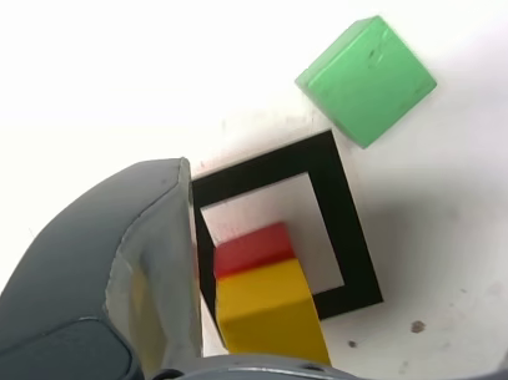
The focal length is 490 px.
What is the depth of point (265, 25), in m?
0.240
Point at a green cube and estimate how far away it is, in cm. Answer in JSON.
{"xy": [366, 80], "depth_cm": 20.5}
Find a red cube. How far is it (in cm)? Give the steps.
Pixel: (254, 248)
Edge pixels: (214, 260), (290, 238)
Size in the image = √((290 - 214)² + (260 - 238)²) = 79 px
Physical size ≈ 4.1 cm
Depth = focal length · physical size / size in the image = 490 · 4.1 / 79 = 25.4 cm
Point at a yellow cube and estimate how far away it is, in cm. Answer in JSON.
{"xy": [271, 308], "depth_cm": 20.7}
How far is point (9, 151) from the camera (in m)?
0.270
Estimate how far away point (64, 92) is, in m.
0.258
